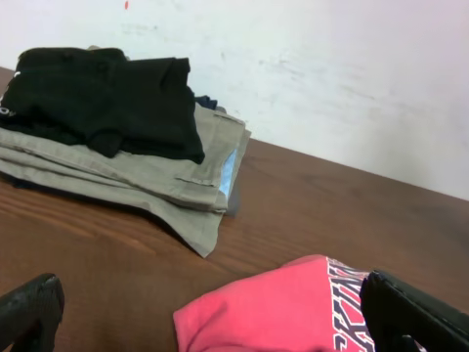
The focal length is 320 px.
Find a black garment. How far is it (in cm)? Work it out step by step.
Location: (99, 101)
Opposite edges: (3, 95), (193, 108)
Size in the image = √((193 - 3)² + (108 - 95)²) = 190 px
Physical size ≈ 20.6 cm
Depth = focal length × physical size / size in the image = 320 × 20.6 / 190 = 34.7 cm
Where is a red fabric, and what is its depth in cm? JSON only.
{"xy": [234, 329], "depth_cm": 24.8}
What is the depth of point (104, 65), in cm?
36.1
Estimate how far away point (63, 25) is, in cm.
53.1
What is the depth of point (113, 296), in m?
0.26
